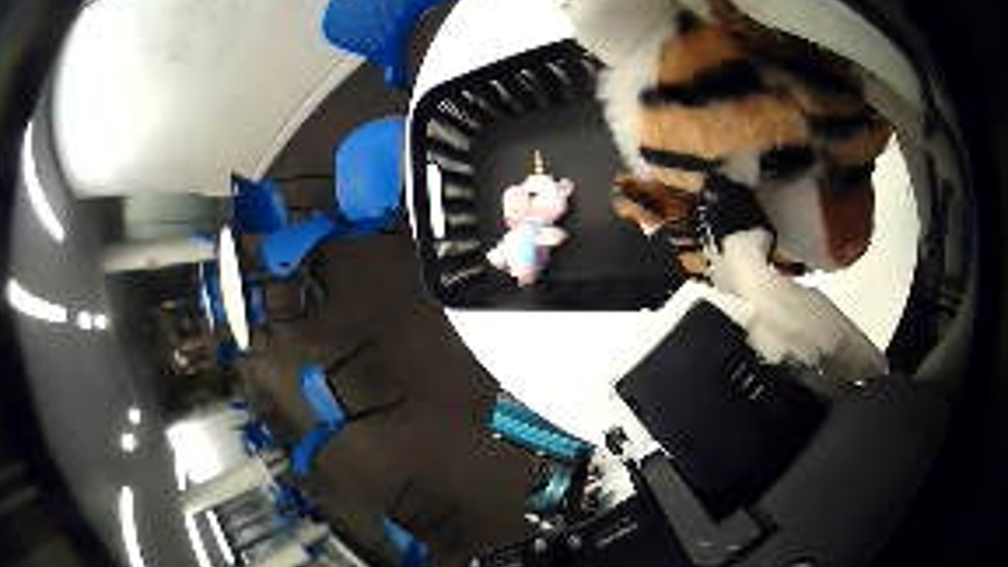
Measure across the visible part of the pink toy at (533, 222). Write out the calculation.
Real span: about 9.1 cm
Endpoints: (505, 202), (562, 243)
Span in pixels = sqrt((562 - 505)^2 + (243 - 202)^2) = 70 px
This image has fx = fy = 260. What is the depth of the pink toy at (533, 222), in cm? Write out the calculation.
Depth = focal length * real span / span in pixels = 260 * 9.1 / 70 = 33.8 cm
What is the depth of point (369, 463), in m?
2.115
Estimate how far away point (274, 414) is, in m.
3.440
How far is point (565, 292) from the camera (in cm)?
31.2
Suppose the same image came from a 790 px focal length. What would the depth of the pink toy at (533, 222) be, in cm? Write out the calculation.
Depth = focal length * real span / span in pixels = 790 * 9.1 / 70 = 102.7 cm
